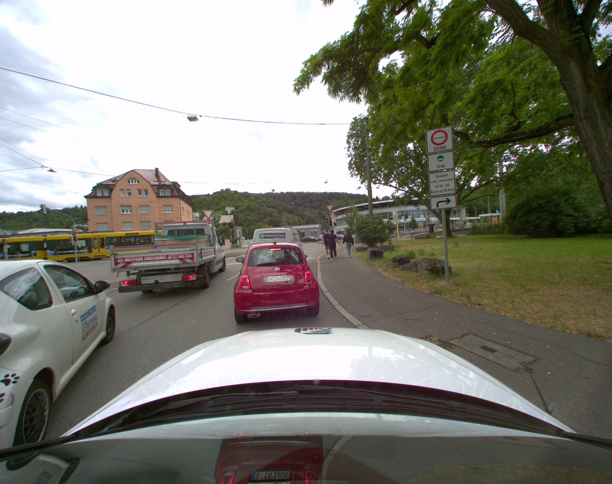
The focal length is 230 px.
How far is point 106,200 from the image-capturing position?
43.6m

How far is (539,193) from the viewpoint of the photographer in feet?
63.6

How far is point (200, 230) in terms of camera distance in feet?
29.3

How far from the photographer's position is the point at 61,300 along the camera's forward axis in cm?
229

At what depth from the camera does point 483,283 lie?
5.49 meters

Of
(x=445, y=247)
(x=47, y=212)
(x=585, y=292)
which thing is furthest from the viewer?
(x=47, y=212)

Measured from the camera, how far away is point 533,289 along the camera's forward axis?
4.74m

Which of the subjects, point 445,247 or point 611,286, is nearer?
point 611,286

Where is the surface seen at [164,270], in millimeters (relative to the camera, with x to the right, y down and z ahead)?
(-4367, 872, 6856)

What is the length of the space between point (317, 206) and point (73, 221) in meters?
32.5

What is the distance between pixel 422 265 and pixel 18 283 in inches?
296

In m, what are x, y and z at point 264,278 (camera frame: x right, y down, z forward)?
(-0.84, 0.68, 4.16)

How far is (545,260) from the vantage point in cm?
735

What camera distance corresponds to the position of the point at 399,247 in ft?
58.8

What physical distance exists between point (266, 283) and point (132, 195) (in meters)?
53.6

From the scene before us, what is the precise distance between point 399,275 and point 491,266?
9.15 feet

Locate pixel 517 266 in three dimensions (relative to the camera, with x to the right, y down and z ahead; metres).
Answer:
(6.12, 0.76, 6.75)

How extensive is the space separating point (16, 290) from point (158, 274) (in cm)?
557

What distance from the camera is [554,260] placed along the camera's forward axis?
23.6 ft

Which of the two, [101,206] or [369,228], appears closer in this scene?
[369,228]

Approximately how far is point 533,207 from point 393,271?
19804 mm

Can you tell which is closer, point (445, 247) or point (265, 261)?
point (265, 261)

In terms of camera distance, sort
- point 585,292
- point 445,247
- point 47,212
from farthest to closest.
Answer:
point 47,212 → point 445,247 → point 585,292
